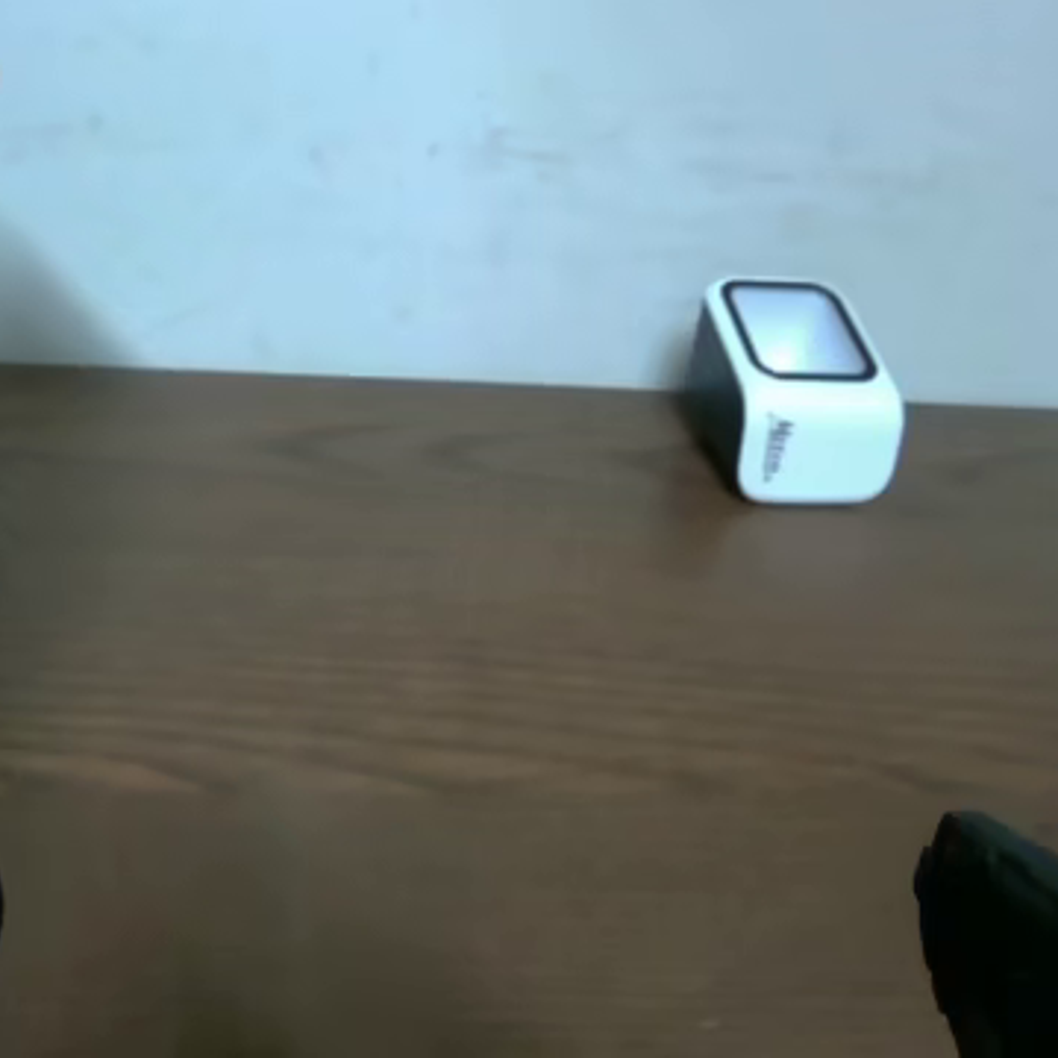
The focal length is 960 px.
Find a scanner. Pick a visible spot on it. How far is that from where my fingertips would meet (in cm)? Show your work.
Where the fingertips would meet: pixel (442, 869), depth ≈ 9.5 cm
Scanner: pixel (797, 389), depth ≈ 49.3 cm
Forward = object depth − fingertip depth = 49.3 − 9.5 = 39.8 cm
Right of the fingertips ≈ 18.0 cm
Down from the fingertips ≈ -10.7 cm
Straight-line distance = √(forward² + right² + down²) = √(39.8² + 18.0² + (-10.7)²) = 45.0 cm
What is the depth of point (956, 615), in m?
0.44
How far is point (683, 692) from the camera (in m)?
0.38
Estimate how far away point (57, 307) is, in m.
0.59
